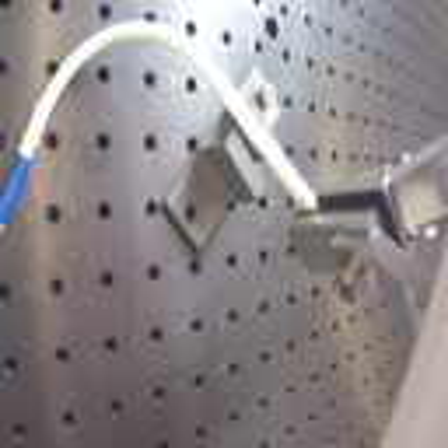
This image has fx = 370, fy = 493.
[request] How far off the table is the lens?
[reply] It's 6.6 inches up.
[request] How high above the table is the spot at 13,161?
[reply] It's 0.0 inches up.
